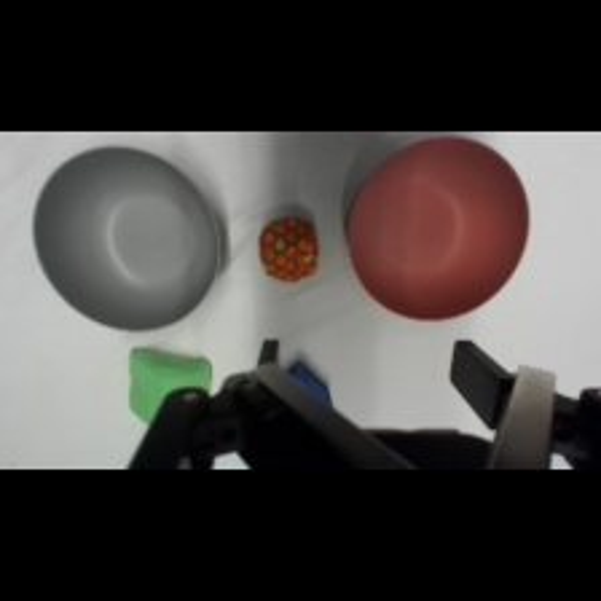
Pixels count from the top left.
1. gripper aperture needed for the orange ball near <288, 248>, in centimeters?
Around 5.9 centimeters across.
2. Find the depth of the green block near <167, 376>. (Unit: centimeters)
I'd say 36.3 centimeters.
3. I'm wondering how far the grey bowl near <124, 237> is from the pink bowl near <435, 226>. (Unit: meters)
0.349 meters or so.
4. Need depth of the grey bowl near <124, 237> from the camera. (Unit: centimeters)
It's 36.3 centimeters away.
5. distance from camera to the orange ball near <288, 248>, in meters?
The camera is 0.318 meters from the orange ball near <288, 248>.
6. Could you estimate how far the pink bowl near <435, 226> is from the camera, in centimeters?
It's 36.5 centimeters away.
